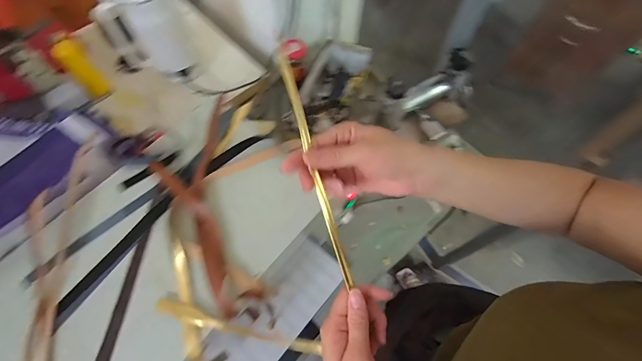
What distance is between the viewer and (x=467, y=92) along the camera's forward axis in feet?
2.228

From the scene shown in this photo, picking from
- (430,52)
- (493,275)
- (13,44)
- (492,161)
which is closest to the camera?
(492,161)

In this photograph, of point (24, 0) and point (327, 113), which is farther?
point (24, 0)

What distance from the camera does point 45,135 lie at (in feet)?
2.140

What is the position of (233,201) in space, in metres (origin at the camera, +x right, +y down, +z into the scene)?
(-0.132, 0.032, 0.485)

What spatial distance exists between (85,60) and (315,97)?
0.600 m

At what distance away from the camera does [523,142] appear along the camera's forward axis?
170.7 centimetres

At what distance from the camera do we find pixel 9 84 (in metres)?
0.709

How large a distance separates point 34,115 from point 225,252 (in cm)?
68.6

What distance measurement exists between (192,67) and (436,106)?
24.37 inches

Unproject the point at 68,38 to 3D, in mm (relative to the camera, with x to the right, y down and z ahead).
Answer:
(-608, -342, 769)

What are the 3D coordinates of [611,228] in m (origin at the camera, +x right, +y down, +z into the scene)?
(0.266, 0.044, 0.296)

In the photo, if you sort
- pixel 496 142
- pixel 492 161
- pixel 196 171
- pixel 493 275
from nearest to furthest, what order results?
1. pixel 492 161
2. pixel 196 171
3. pixel 493 275
4. pixel 496 142

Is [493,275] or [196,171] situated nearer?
[196,171]

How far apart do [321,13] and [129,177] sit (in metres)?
0.690

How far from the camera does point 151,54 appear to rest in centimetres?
79.7

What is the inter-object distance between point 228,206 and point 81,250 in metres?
0.213

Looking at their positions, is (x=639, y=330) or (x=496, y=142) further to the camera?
(x=496, y=142)

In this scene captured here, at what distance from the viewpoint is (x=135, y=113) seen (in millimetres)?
840

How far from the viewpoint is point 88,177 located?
0.495 metres

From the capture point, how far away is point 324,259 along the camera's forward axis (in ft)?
2.356

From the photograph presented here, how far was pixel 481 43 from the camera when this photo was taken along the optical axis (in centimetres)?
170.6

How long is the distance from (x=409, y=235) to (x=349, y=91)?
0.411 m
